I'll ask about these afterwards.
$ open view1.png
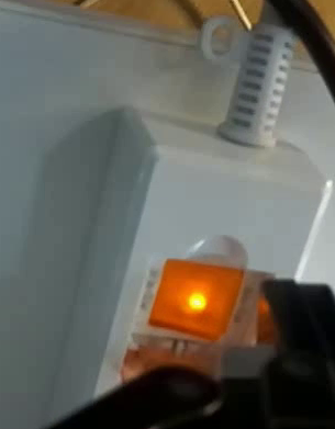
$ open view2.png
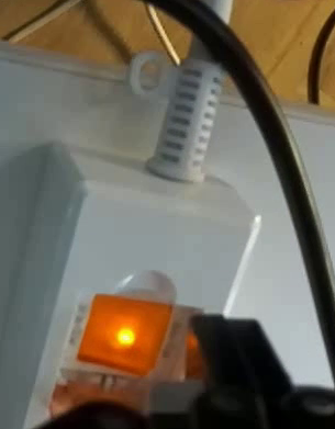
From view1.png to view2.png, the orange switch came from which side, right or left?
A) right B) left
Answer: A)
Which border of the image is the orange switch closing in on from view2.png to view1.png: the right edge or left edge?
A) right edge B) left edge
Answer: A)
